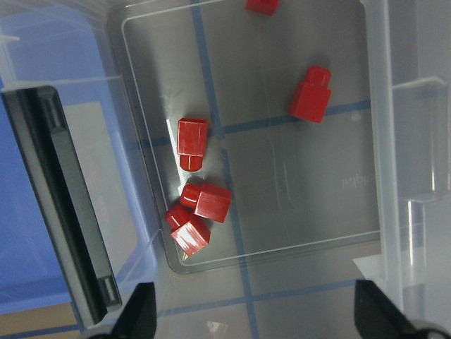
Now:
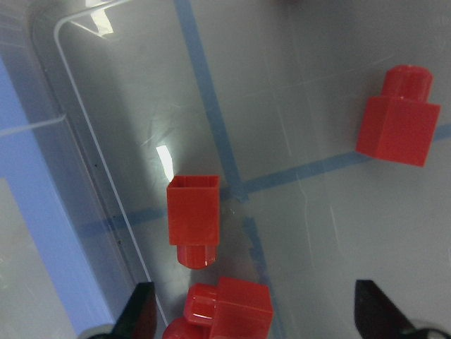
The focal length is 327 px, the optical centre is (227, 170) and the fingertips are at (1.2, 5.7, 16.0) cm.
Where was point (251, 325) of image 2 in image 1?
[218, 207]
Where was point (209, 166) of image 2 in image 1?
[202, 115]
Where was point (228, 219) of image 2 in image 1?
[211, 148]
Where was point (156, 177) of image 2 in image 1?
[170, 119]
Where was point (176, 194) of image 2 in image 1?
[182, 126]
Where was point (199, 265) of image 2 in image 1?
[191, 169]
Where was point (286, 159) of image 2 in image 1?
[248, 115]
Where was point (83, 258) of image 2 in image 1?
[126, 159]
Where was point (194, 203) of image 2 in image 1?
[192, 131]
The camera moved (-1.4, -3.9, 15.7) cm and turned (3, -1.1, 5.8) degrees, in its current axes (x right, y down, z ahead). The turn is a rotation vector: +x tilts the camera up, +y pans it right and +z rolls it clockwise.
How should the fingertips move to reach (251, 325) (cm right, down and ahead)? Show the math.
Same point in image 1: (218, 207)
Lens distortion: small
With the camera's turn undone = (218, 207) rotated by (-3, 1.1, -5.8) degrees = (229, 225)
Parallax in y = 225 - 325 = -100 px
Pixels from centre = 225 - 170 = 55 px
Depth = (focal length * move down - pixels from centre * move ahead) / parallax = (327 * (-3.9) - 55 * 15.7) / (-100) = (-1275.3 - 863.5) / (-100) = -2138.8 / (-100) = 21.4 cm
Right of the camera = (x - centre x) * depth / focal length = (251 - 227) * 21.4 / 327 = 1.6 cm
Down from the camera = (y - centre y) * depth / focal length = (325 - 170) * 21.4 / 327 = 10.1 cm
From the fingertips = (right, down, depth) - fingertips = (1.6, 10.1, 21.4) - (1.2, 5.7, 16.0) = (0.4, 4.4, 5.4) cm
Would closing now pinch that exact spot? no
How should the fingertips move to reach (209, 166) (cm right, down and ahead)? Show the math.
Same point in image 1: (202, 115)
Lens distortion: small
With the camera's turn undone = (202, 115) rotated by (-3, 1.1, -5.8) degrees = (204, 135)
Parallax in y = 135 - 166 = -31 px
Pixels from centre = 135 - 170 = -35 px
Depth = (focal length * move down - pixels from centre * move ahead) / parallax = (327 * (-3.9) - (-35) * 15.7) / (-31) = (-1275.3 - (-549.5)) / (-31) = -725.8 / (-31) = 23.4 cm
Right of the camera = (x - centre x) * depth / focal length = (209 - 227) * 23.4 / 327 = -1.3 cm
Down from the camera = (y - centre y) * depth / focal length = (166 - 170) * 23.4 / 327 = -0.3 cm
From the fingertips = (right, down, depth) - fingertips = (-1.3, -0.3, 23.4) - (1.2, 5.7, 16.0) = (-2.5, -6.0, 7.4) cm
Would closing now pinch that exact spot? no
